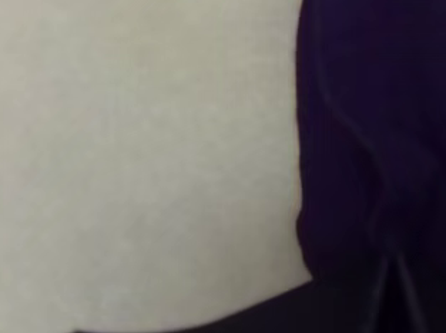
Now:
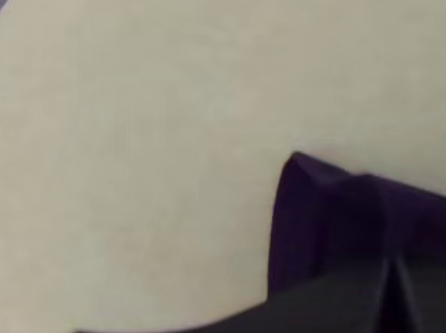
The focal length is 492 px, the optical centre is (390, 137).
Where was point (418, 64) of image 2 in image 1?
out of view
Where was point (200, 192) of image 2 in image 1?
out of view
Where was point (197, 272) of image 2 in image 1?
[202, 39]
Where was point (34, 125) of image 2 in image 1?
out of view
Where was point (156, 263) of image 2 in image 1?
[144, 35]
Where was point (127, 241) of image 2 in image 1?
[108, 12]
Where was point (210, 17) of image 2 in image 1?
out of view
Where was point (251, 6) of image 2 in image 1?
out of view
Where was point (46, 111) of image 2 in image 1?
out of view
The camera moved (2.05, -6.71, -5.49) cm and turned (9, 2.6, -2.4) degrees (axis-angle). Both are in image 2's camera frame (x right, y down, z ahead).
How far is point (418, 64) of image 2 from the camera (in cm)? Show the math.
Match in image 1: out of view, so can't triangulate
Estimated depth ~ 24.4 cm
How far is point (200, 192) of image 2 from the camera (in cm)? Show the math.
Match in image 1: out of view, so can't triangulate
Estimated depth ~ 20.2 cm
